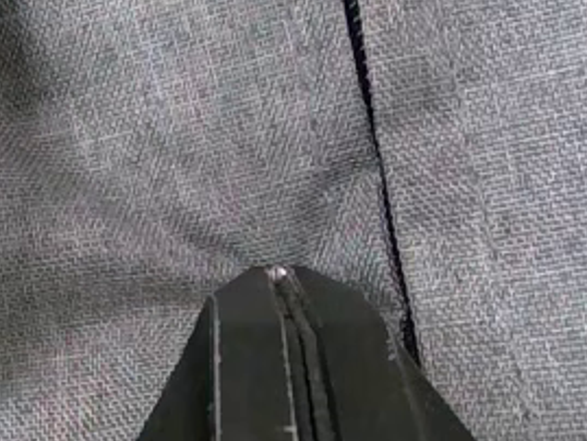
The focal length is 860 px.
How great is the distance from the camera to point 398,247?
0.095 meters

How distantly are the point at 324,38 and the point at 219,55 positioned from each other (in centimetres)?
1.3

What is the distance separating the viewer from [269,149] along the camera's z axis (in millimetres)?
101

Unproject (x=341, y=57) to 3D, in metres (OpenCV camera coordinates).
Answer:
(0.005, -0.019, 0.101)

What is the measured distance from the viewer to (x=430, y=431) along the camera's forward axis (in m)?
0.068

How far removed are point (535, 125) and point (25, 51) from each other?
0.200 feet

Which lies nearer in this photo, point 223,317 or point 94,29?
point 223,317

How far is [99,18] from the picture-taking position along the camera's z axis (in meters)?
0.105

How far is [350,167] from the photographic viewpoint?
100mm

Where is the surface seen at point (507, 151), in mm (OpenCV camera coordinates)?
(23, -7, 95)

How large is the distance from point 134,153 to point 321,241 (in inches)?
0.98

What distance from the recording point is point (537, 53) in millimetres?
96

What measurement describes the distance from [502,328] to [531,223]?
1.1 cm

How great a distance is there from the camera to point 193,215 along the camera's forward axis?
0.329ft

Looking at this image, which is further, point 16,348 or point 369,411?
point 16,348

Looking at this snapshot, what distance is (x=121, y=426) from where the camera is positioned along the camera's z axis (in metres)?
0.093

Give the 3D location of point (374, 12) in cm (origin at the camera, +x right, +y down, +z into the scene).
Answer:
(0.9, -2.4, 10.0)

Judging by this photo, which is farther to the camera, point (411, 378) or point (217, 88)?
point (217, 88)

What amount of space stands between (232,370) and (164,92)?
0.043 metres

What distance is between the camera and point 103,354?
9.7 cm

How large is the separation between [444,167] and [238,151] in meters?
0.023
